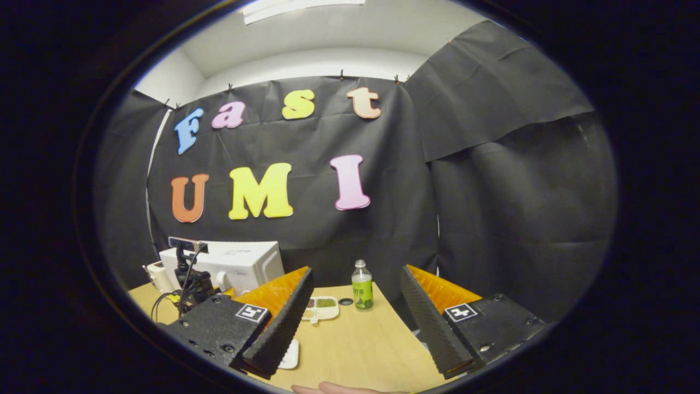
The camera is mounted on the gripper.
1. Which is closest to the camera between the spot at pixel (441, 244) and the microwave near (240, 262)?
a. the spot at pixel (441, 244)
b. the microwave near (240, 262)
b. the microwave near (240, 262)
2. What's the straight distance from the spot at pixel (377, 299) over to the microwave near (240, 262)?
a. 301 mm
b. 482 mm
b. 482 mm
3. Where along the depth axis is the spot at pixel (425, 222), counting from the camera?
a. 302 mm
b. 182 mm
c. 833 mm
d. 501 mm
c. 833 mm
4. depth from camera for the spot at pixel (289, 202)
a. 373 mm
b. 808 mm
b. 808 mm
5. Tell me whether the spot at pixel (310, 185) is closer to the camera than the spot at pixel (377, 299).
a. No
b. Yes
a. No
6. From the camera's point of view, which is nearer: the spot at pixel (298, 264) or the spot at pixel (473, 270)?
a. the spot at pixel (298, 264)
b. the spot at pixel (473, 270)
b. the spot at pixel (473, 270)
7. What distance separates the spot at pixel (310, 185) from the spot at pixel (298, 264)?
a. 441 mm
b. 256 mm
a. 441 mm
